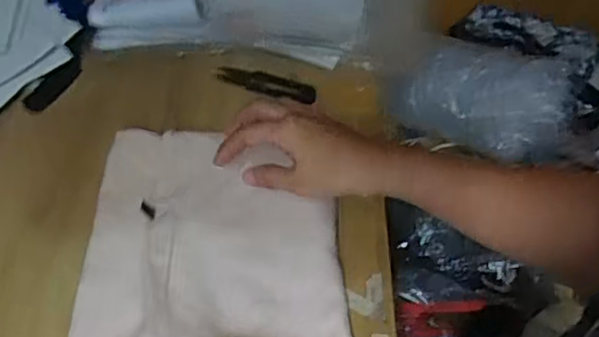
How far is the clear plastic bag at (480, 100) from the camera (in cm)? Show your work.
Endpoints: (386, 83), (572, 121)
Physical size: about 25.7 cm
Apparent size = sqrt((572 - 386)^2 + (121 - 83)^2) = 190 px
Focal length: about 610 px
Distance = focal length * physical size / apparent size = 610 * 25.7 / 190 = 82.5 cm
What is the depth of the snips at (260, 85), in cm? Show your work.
Endpoints: (216, 72), (316, 96)
Physical size: about 9.6 cm
Apparent size = sqrt((316 - 216)^2 + (96 - 72)^2) = 103 px
Distance = focal length * physical size / apparent size = 610 * 9.6 / 103 = 56.9 cm
